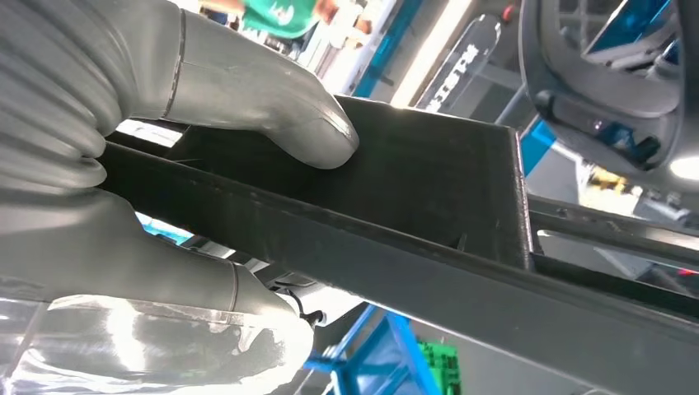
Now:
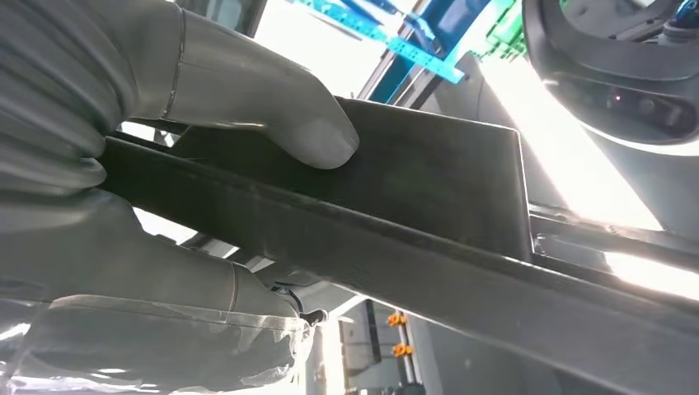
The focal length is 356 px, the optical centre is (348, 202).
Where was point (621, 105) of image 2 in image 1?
[600, 131]
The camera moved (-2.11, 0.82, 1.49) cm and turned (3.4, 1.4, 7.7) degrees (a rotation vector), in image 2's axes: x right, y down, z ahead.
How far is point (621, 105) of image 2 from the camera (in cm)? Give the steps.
In image 1: (600, 131)
Lens distortion: small
With the camera's turn undone = (600, 131) rotated by (-3.4, -1.4, -7.7) degrees = (574, 122)
Disparity in x = 574 − 621 = -47 px
Pixels from centre = 574 − 348 = 226 px
Depth = (focal length × move right − pixels from centre × move ahead) / disparity = (356 × (-2.11) − 226 × 1.49) / (-47) = (-751.16 − 336.74) / (-47) = -1087.9 / (-47) = 23.1 cm
